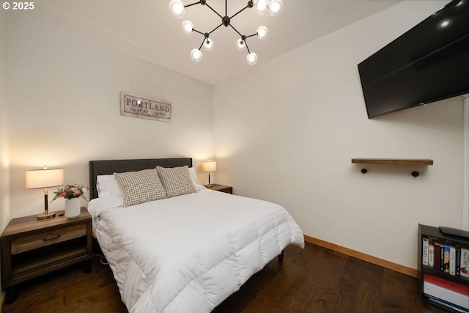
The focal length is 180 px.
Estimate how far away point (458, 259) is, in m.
1.416
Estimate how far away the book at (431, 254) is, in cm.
152.6
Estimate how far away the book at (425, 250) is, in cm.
155.5
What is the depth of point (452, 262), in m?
1.438
